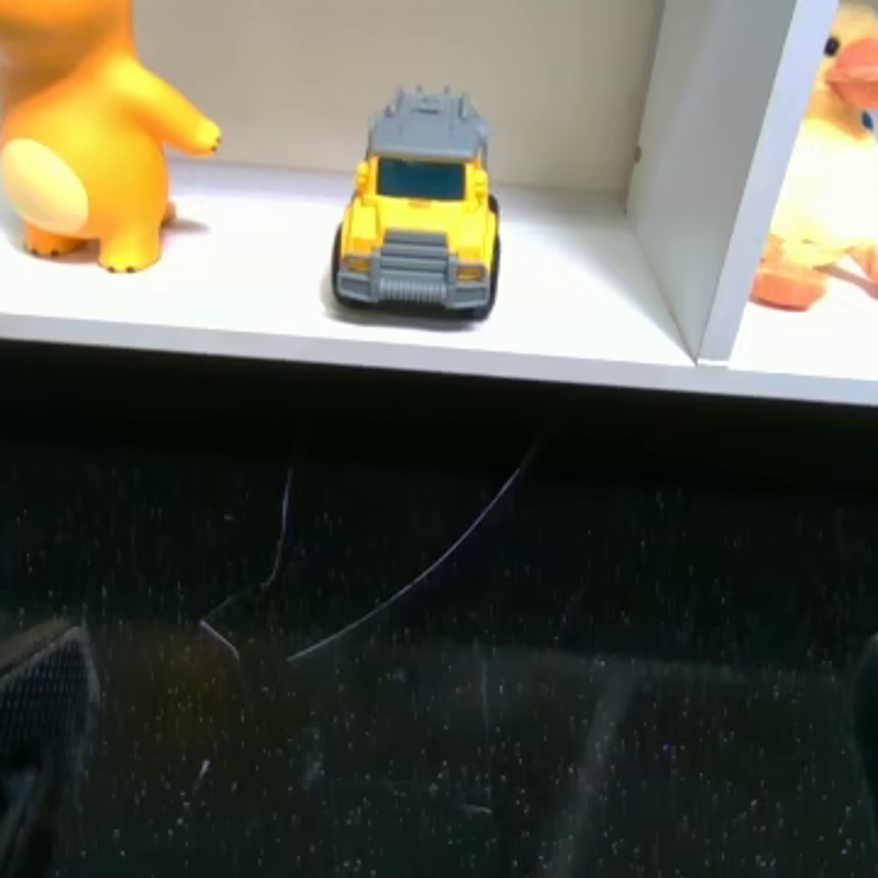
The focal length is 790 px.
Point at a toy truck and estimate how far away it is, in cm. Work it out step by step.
Location: (418, 247)
Opposite edges: (354, 194), (495, 208)
Size in the image = √((495 - 354)² + (208 - 194)²) = 142 px
Real size ≈ 5.1 cm
Distance from the camera = focal length × real size / size in the image = 790 × 5.1 / 142 = 28.4 cm
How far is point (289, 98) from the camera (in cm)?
43.0
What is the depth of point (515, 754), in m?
0.259
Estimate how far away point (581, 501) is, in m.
0.371
